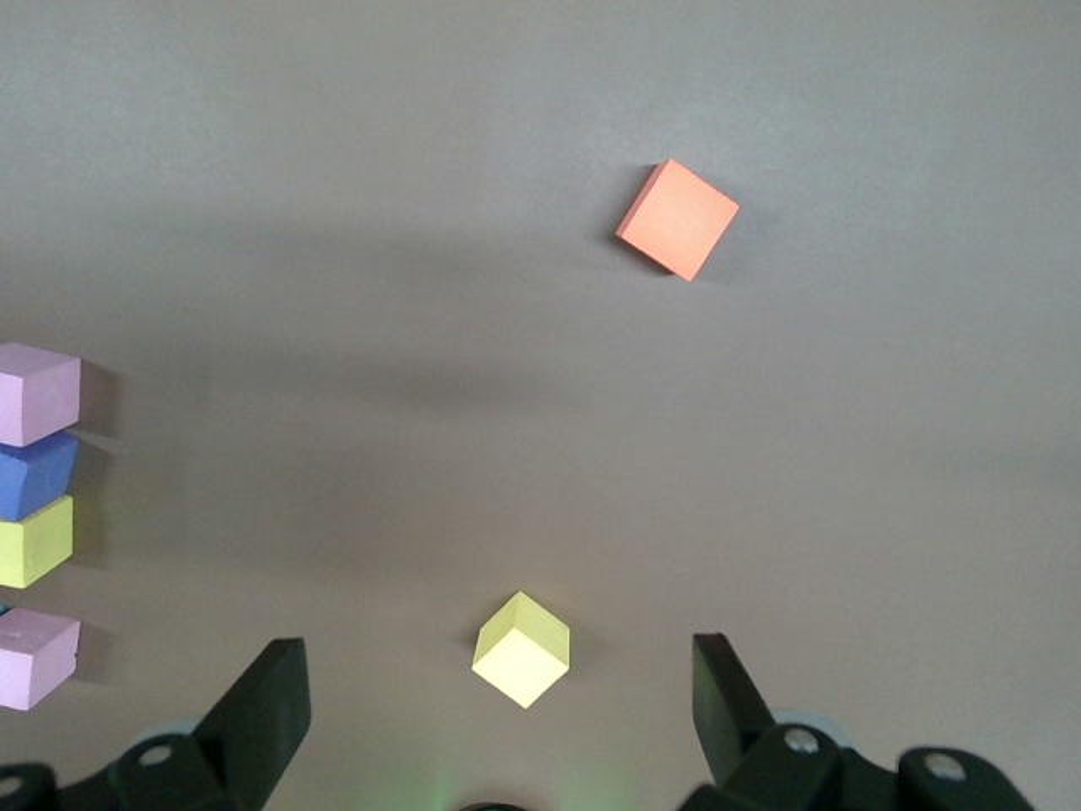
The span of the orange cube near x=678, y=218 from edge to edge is 0.066 m.
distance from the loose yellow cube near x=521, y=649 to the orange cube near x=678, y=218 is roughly 0.375 m
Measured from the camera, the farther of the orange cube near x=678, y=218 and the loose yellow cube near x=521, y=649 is the loose yellow cube.
